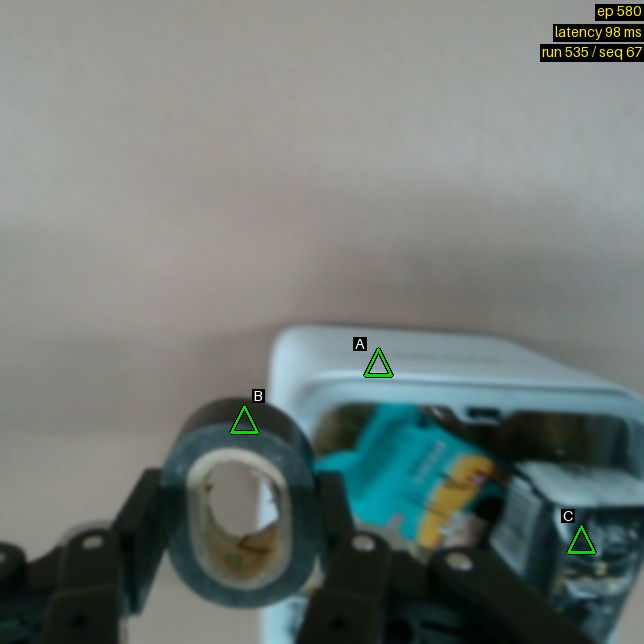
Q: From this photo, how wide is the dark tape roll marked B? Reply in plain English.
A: The dark tape roll marked B is approximately 4.2 cm in width.
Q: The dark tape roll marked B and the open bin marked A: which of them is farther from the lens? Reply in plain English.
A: Between the dark tape roll marked B and the open bin marked A, the object deeper in the scene is the open bin.
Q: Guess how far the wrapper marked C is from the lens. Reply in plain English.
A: Relative to the camera, the wrapper marked C sits at a depth of 18.3 cm.
